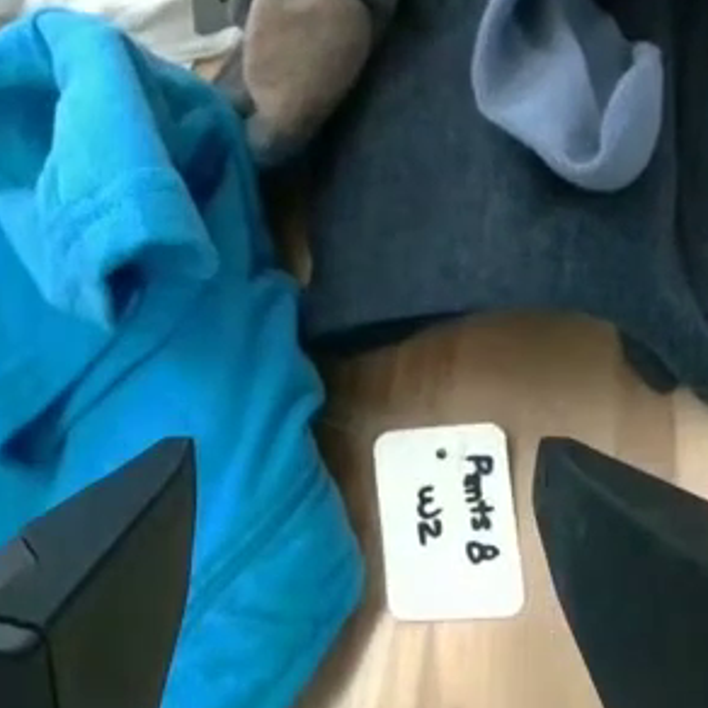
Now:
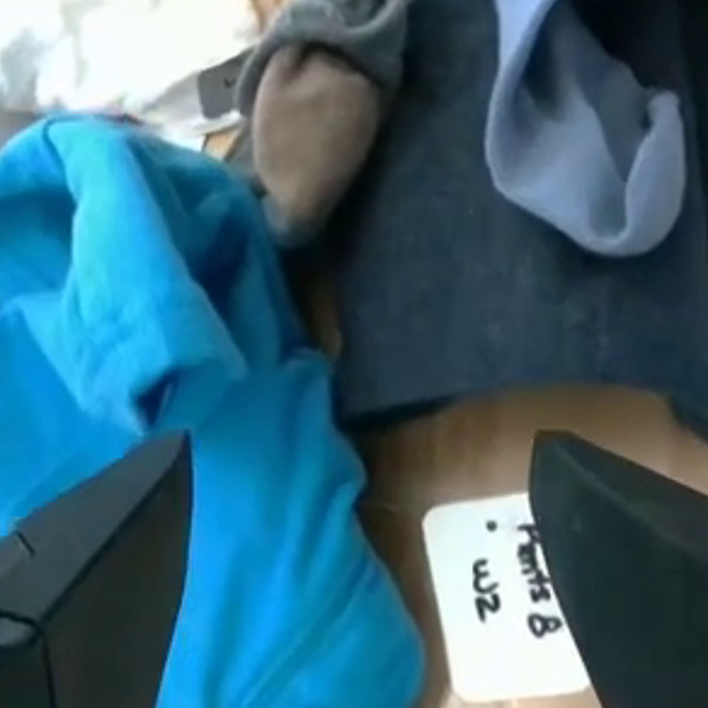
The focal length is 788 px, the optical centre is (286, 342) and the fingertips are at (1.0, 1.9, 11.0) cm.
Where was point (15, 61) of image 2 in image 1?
out of view
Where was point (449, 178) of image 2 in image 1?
[433, 107]
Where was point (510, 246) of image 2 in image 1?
[486, 171]
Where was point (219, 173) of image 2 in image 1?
[206, 91]
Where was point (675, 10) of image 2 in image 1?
out of view
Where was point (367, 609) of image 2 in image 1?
[313, 520]
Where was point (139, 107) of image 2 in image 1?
[129, 25]
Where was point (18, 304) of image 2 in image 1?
out of view
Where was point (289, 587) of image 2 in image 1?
[240, 491]
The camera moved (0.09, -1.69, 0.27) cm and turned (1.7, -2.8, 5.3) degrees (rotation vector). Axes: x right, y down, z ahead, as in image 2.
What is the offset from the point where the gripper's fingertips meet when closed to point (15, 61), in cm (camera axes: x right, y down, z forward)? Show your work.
In image 1: out of view, so can't triangulate
Depth ~ 29.9 cm
Right of the camera = (x - centre x) * depth / focal length = (15 - 286) * 29.9 / 788 = -10.3 cm
Down from the camera = (y - centre y) * depth / focal length = (61 - 342) * 29.9 / 788 = -10.7 cm
From the fingertips = (right, down, depth) - fingertips = (-10.3, -10.7, 29.9) - (1.0, 1.9, 11.0) = (-11.3, -12.6, 18.9) cm
If I closed now, would that point be between the fingertips? no
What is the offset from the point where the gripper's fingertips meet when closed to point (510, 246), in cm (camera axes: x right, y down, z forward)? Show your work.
In image 1: (486, 171)
Lens distortion: small
Without the rotation = (486, 171) rotated by (-1.7, 2.8, -5.3) degrees = (510, 174)
Shift in y = 174 - 246 = -72 px
Pixels from centre = 174 - 342 = -168 px
Depth = (focal length * move down - pixels from centre * move ahead) / shift = (788 * (-1.69) - (-168) * 0.27) / (-72) = (-1331.72 - (-45.36)) / (-72) = -1286.36 / (-72) = 17.9 cm
Right of the camera = (x - centre x) * depth / focal length = (510 - 286) * 17.9 / 788 = 5.1 cm
Down from the camera = (y - centre y) * depth / focal length = (246 - 342) * 17.9 / 788 = -2.2 cm
From the fingertips = (right, down, depth) - fingertips = (5.1, -2.2, 17.9) - (1.0, 1.9, 11.0) = (4.1, -4.1, 6.9) cm
If I closed now, would that point be between the fingertips? no
